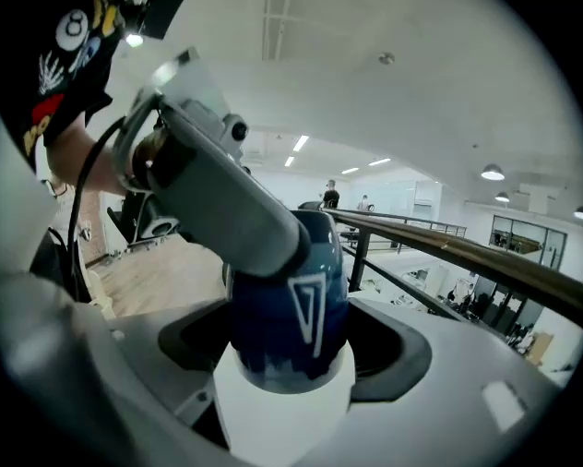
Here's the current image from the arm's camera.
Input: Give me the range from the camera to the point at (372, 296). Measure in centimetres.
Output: 42.3 centimetres
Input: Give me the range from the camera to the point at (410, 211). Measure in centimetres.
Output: 407.8 centimetres
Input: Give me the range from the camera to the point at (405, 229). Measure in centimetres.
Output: 45.1 centimetres
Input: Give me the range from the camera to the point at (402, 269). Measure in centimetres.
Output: 284.1 centimetres
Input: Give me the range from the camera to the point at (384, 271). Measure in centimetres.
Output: 57.6 centimetres
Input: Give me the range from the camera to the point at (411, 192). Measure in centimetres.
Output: 396.9 centimetres
